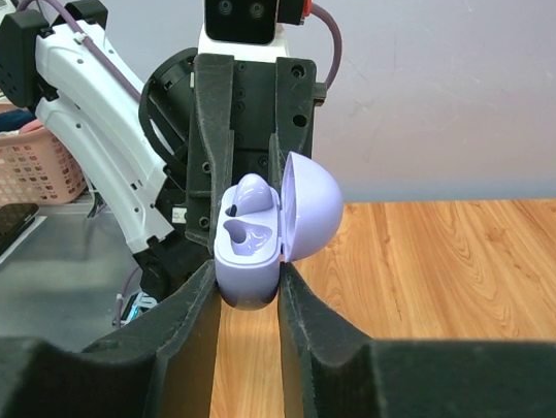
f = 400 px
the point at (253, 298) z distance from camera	12.3 cm
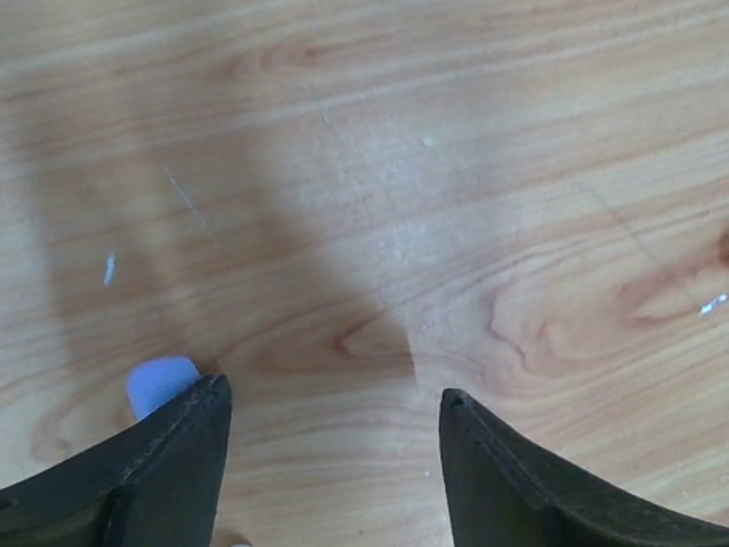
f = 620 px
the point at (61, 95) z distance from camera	12.2 cm
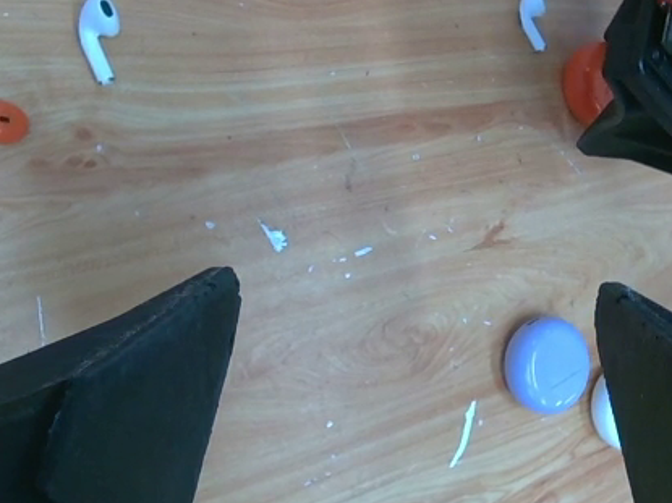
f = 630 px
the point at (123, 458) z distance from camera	10.2 cm
